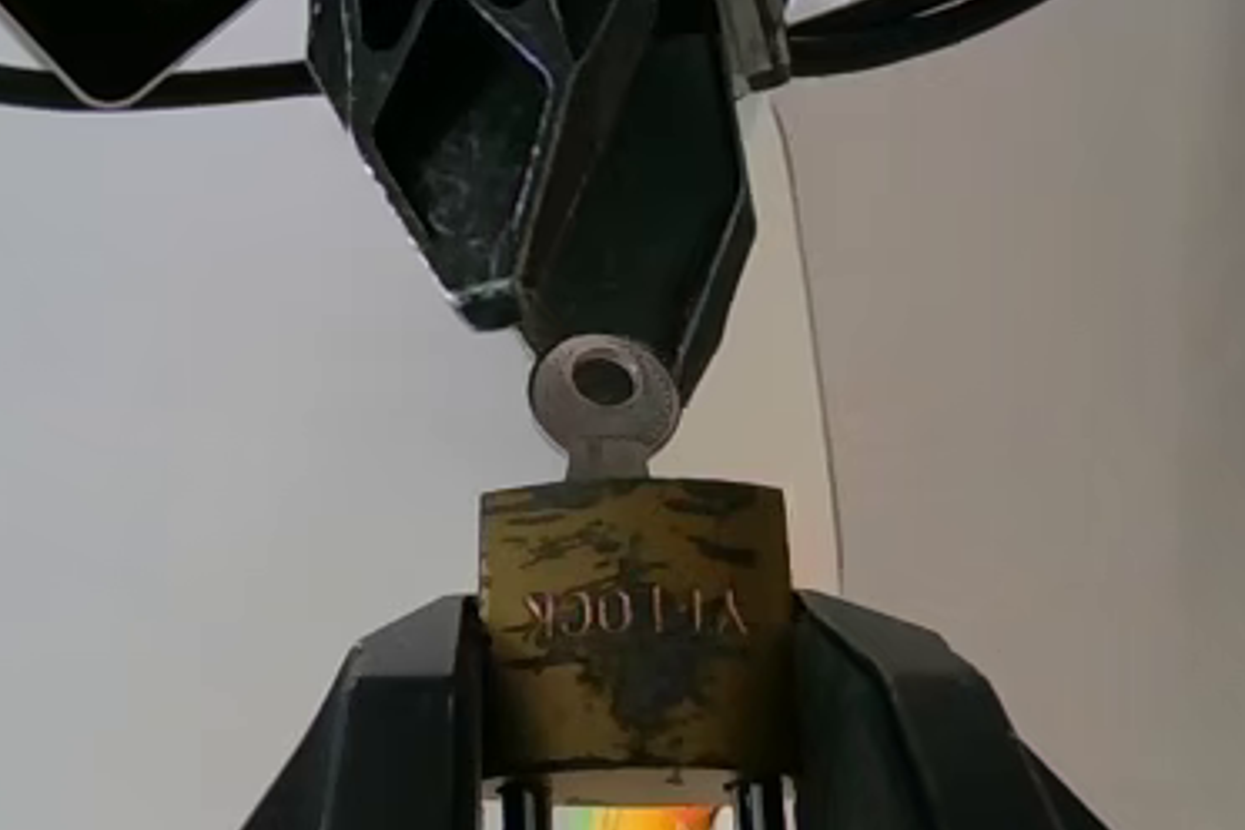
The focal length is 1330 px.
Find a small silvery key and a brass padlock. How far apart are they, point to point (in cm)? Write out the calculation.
Small silvery key: at (604, 403), depth ≈ 10.5 cm
Brass padlock: at (637, 627), depth ≈ 9.2 cm
Gap in the image plane ≈ 1.7 cm
Depth gap = 10.5 − 9.2 = 1.3 cm
Total distance = √(gap in the image plane² + depth gap²) = √(1.7² + 1.3²) = 2.1 cm
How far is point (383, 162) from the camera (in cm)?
9.7
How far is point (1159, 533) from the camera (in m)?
0.255
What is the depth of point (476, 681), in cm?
8.9
